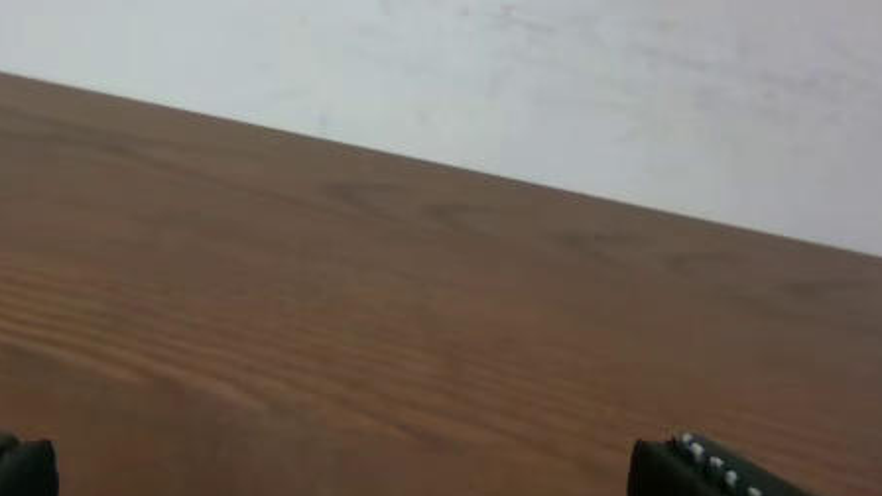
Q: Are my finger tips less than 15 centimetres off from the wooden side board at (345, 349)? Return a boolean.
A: false
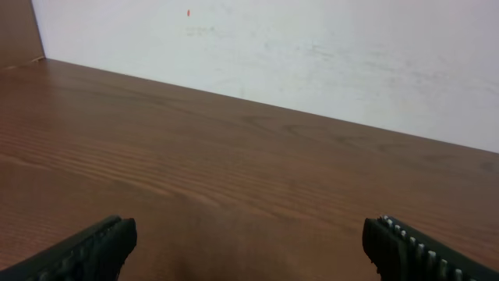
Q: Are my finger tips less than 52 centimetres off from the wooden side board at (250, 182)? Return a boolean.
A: true
